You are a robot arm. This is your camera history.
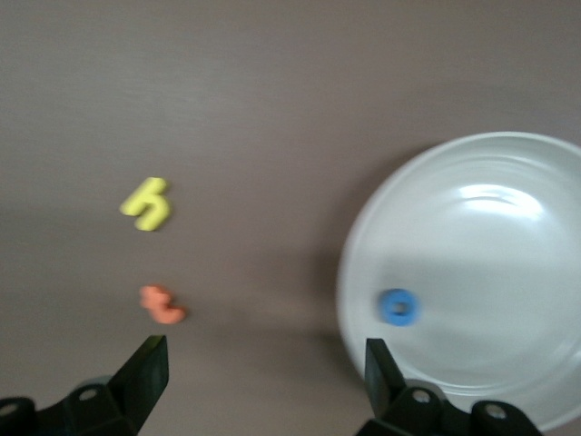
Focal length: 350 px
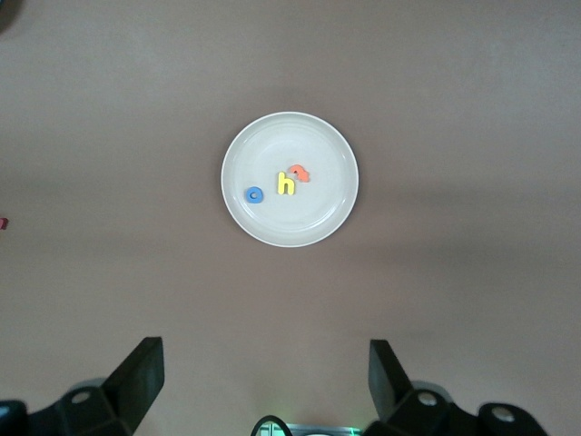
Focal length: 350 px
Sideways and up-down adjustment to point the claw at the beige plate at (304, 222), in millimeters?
33 mm to the right / 10 mm up

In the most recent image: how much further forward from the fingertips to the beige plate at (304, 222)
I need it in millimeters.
386 mm

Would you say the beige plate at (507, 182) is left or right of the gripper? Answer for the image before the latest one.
right

